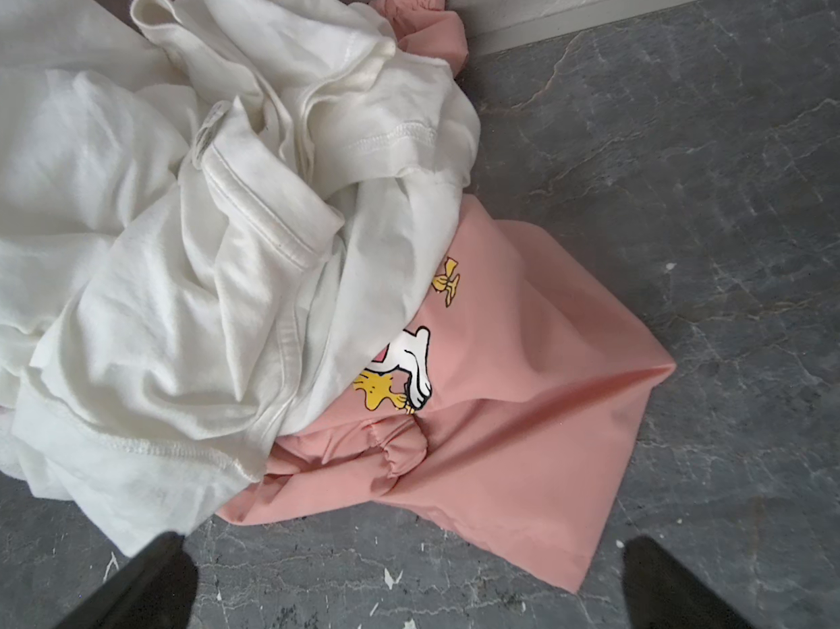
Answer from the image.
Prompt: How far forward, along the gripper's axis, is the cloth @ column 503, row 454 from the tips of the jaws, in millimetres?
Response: 102 millimetres

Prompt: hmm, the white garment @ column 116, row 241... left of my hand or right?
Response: left

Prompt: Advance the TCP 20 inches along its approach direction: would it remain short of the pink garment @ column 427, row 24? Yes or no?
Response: no

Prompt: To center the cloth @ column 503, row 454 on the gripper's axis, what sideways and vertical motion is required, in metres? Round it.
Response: right 0.05 metres / down 0.08 metres

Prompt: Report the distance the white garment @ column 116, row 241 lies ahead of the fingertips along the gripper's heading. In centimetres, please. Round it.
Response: 14 centimetres

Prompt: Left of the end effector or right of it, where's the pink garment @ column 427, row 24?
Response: right

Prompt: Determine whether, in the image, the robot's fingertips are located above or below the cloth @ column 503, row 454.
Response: below

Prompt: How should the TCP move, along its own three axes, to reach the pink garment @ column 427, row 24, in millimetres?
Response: right 16 millimetres / up 102 millimetres / forward 290 millimetres

